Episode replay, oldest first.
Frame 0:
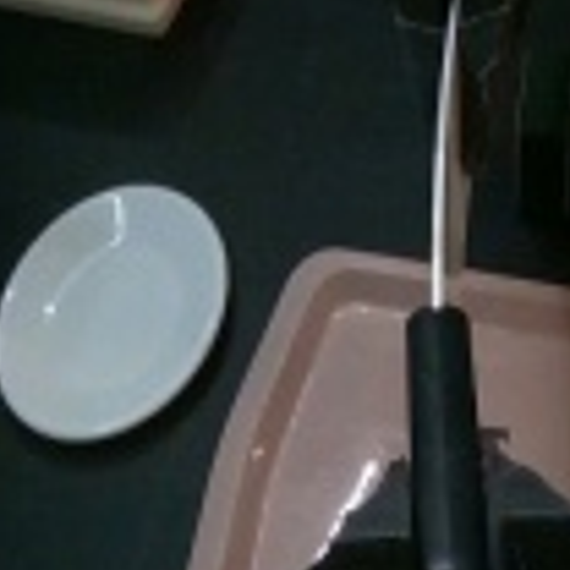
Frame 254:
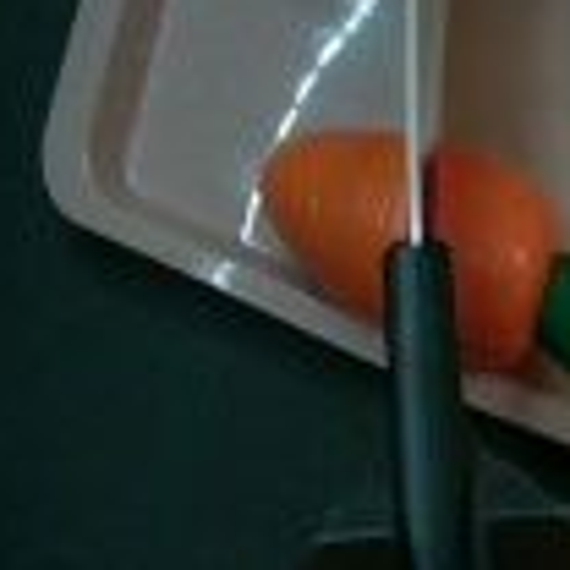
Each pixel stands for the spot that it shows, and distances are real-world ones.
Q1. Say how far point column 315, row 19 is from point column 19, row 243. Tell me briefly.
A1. Straight line: 90 mm.

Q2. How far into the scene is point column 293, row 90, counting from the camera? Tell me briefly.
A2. Maybe 232 mm.

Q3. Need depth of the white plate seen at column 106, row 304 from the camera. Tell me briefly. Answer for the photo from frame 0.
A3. 371 mm or so.

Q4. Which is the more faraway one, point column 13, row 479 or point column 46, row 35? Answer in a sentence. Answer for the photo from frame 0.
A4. Point column 46, row 35 sits farther back.

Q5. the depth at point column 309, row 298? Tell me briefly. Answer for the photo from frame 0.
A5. 340 mm, roughly.

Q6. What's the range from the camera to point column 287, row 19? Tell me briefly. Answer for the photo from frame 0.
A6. Maybe 439 mm.

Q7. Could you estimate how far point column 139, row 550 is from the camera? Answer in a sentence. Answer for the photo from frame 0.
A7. I'd say 316 mm.

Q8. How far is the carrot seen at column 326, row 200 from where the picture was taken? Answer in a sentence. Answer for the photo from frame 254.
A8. It's 195 mm away.

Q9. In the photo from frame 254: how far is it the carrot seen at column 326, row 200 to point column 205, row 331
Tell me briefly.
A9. Close to 46 mm.

